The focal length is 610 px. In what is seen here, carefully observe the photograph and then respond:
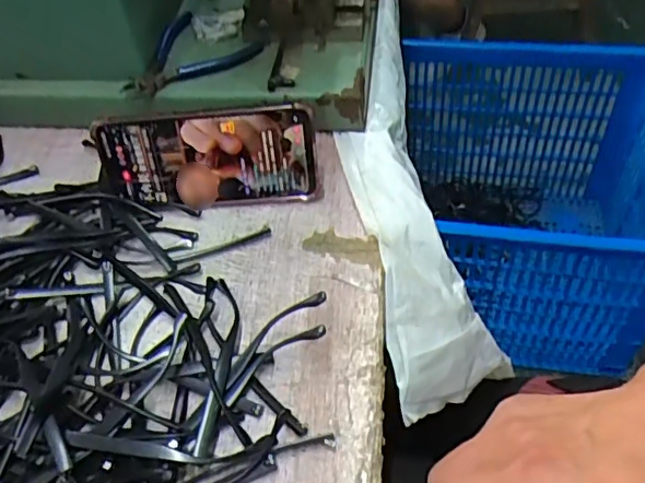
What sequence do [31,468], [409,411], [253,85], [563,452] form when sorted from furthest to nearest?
[253,85], [409,411], [31,468], [563,452]

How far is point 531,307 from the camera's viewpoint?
40.74 inches

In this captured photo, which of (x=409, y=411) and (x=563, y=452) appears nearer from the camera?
(x=563, y=452)

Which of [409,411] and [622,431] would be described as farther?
[409,411]

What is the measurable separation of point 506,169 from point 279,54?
1019 mm

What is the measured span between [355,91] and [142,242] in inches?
8.38

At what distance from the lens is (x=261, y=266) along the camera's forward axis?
454 mm

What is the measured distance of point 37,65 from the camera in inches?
21.58

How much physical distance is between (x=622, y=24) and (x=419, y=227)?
74.44 inches

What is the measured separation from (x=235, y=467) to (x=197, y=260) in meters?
0.162

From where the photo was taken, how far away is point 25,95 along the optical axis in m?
0.550

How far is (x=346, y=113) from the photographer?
1.705ft

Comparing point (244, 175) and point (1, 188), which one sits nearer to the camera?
point (244, 175)

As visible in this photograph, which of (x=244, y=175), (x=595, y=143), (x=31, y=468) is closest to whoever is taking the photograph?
(x=31, y=468)

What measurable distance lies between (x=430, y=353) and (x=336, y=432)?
109mm

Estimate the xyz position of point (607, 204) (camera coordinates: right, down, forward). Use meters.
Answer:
(0.633, -0.081, 1.362)

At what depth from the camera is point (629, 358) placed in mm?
1059

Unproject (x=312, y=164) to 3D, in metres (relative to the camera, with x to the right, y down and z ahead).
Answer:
(-0.008, -0.060, 0.473)

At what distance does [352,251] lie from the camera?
45.8 cm

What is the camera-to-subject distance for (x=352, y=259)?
1.486ft

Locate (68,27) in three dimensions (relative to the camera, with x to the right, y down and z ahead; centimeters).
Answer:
(-21.5, -18.1, 51.8)

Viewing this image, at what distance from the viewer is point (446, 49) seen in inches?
48.32

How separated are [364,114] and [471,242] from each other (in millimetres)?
446
